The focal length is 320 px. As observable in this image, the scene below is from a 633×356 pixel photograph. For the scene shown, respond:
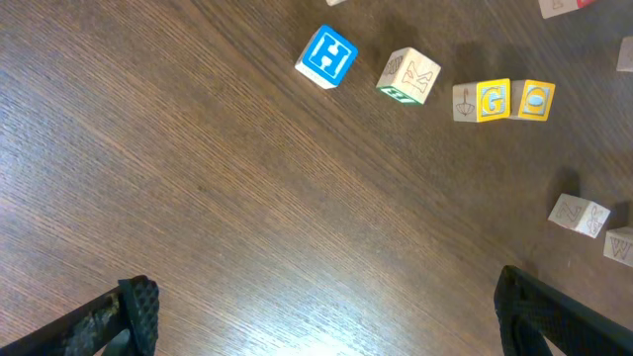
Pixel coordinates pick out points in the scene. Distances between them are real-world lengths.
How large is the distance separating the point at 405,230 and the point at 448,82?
135mm

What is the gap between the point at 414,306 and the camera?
1.029 feet

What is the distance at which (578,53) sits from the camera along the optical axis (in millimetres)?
295

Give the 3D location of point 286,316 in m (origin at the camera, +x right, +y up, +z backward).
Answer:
(-0.027, -0.123, -0.285)

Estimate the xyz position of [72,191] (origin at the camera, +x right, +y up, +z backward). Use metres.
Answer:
(-0.173, -0.009, -0.225)

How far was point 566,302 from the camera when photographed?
2.87 inches

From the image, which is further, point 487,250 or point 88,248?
point 487,250

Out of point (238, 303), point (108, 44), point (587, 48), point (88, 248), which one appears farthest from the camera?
point (587, 48)

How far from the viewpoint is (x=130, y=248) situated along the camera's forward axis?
242mm

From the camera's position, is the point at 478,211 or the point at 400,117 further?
the point at 478,211

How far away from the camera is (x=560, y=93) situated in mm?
300

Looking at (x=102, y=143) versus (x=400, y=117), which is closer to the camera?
(x=102, y=143)

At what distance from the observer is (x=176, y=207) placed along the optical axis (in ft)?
0.799

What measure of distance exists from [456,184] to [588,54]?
0.176 meters

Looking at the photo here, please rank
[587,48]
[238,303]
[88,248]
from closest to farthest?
1. [88,248]
2. [238,303]
3. [587,48]

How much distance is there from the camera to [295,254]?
274 millimetres

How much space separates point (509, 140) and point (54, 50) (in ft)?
1.197

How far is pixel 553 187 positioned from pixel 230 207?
31.5 cm

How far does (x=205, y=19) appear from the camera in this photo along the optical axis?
8.71 inches

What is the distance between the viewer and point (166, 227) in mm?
245

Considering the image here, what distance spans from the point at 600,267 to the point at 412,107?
305mm

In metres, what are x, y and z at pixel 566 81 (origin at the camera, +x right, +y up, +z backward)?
(0.234, 0.091, -0.299)

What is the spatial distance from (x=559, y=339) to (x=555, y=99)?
0.310m
